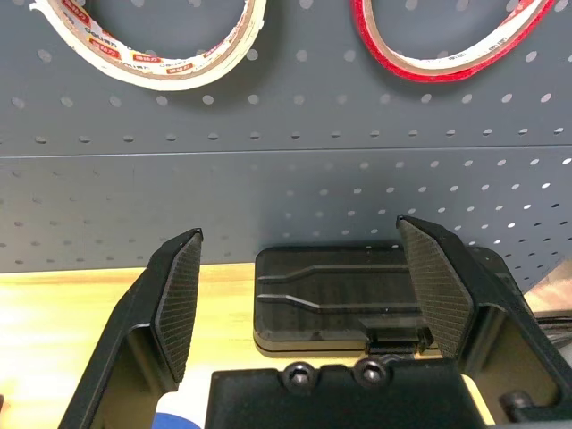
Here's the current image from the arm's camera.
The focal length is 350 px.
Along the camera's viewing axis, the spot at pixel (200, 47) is 0.220 m out.
